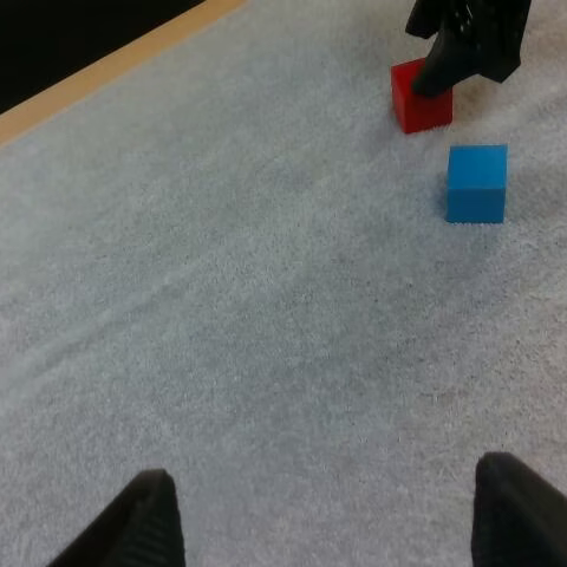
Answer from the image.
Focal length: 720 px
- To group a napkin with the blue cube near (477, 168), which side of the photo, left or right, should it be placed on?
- Right
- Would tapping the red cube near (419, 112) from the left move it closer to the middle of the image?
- No
